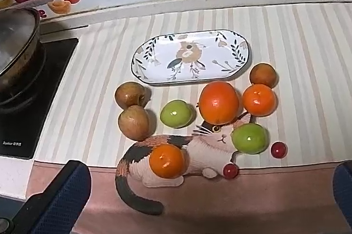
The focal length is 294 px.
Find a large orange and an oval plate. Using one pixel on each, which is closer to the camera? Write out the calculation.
Large orange: pixel (219, 102), depth ≈ 53.3 cm
Oval plate: pixel (162, 54), depth ≈ 70.2 cm
Compare the depths: 53.3 < 70.2
Answer: large orange
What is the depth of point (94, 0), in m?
0.792
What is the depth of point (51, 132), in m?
0.600
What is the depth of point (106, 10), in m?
0.812
